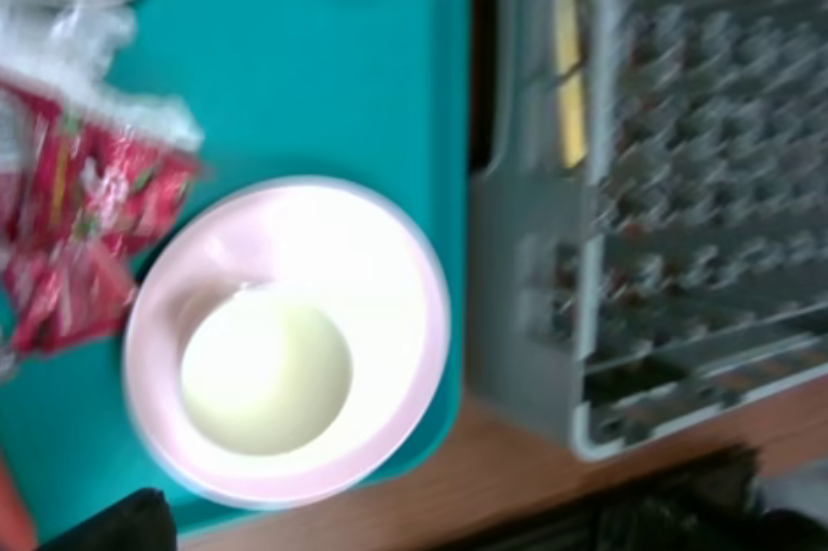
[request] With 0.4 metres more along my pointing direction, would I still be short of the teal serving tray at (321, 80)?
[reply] nope
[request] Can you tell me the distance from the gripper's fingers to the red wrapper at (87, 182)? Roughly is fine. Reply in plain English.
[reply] Measured at the fingertips, my distance to the red wrapper at (87, 182) is 0.19 metres.
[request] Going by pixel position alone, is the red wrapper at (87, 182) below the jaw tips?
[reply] Nope.
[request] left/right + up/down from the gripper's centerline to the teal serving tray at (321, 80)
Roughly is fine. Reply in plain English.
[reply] To aim the arm at the teal serving tray at (321, 80), jog it 0.04 metres to the left and 0.05 metres up.
